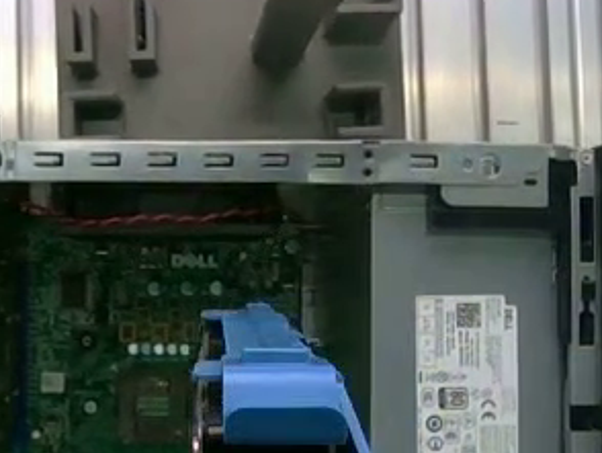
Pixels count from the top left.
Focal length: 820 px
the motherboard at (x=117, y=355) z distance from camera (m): 0.460
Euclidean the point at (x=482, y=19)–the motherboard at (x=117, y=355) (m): 0.304
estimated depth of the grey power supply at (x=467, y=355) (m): 0.343
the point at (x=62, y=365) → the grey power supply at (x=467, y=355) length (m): 0.236
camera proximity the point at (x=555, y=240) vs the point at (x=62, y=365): point at (x=555, y=240)
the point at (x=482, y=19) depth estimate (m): 0.523
